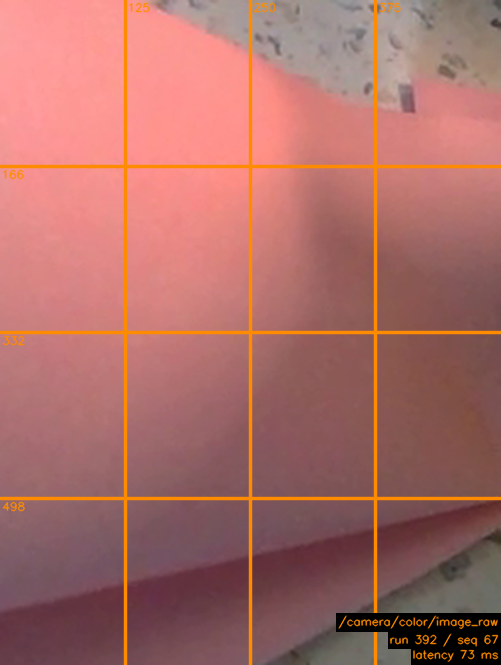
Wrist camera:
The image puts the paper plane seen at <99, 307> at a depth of 2.9 inches.
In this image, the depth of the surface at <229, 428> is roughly 2.9 inches.
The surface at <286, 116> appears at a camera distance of 3.6 inches.
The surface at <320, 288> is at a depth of 3.2 inches.
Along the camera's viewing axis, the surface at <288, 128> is 3.5 inches out.
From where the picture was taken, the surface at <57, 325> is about 2.8 inches away.
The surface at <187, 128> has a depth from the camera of 3.4 inches.
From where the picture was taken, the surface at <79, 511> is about 2.7 inches away.
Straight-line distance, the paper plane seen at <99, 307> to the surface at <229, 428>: 0.5 inches.
